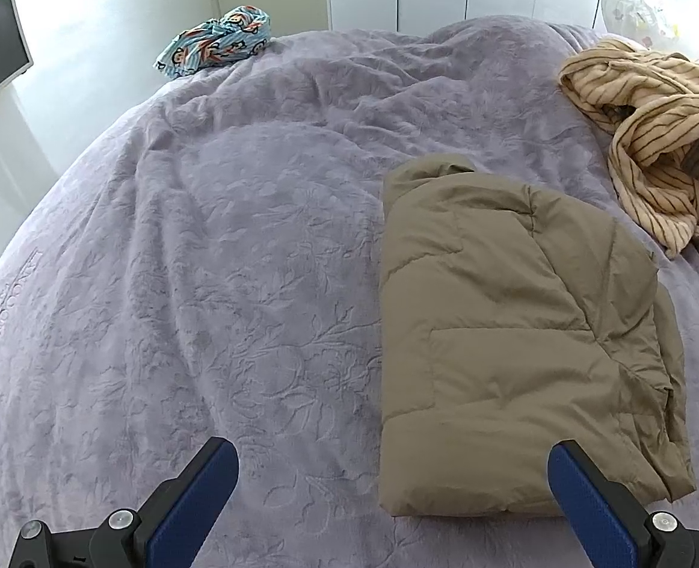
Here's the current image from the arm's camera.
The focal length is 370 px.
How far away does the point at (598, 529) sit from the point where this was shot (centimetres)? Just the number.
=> 6.1
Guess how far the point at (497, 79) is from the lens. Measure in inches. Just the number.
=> 25.3
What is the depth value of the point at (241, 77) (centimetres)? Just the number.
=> 86.6
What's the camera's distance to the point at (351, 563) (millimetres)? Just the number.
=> 254
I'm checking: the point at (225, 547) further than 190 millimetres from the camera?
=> Yes
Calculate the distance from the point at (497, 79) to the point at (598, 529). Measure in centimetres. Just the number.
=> 79.7
